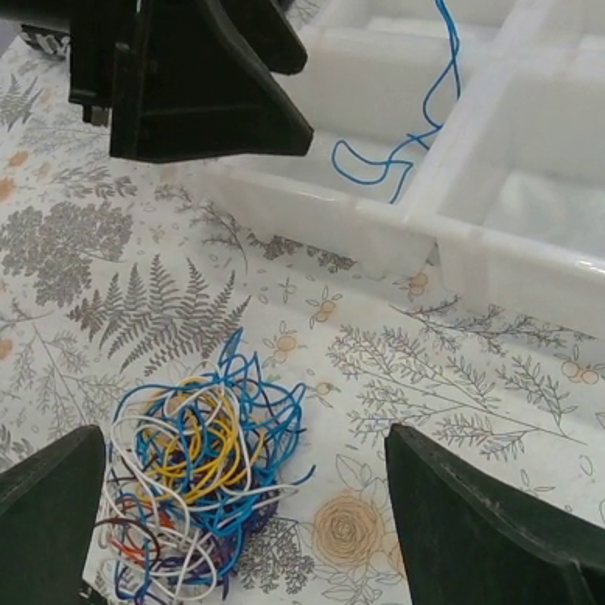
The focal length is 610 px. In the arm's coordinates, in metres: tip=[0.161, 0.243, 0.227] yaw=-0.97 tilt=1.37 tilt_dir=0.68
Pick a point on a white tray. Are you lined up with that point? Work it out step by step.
White tray: pixel (579, 188)
Going straight down, the gripper lands at: (394, 572)
Gap right in the image ≈ 0.139 m
Gap up in the image ≈ 0.219 m
Image right, in the arm's axes = (cos(yaw), sin(yaw)) = (cos(-0.97), sin(-0.97)) = (0.565, -0.825)
Image up, in the arm's axes = (-sin(yaw), cos(yaw)) = (0.825, 0.565)
Move = gap right × image right + gap up × image up = 0.139 × (0.565, -0.825) + 0.219 × (0.825, 0.565) = (0.259, 0.009) m
Target = tip + move = (0.161, 0.243) + (0.259, 0.009) = (0.420, 0.252) m
Distance to move = √(0.259² + 0.009²) = 0.259 m
Lined up (within 0.02 m)? 0.259 ≥ 0.02, so no
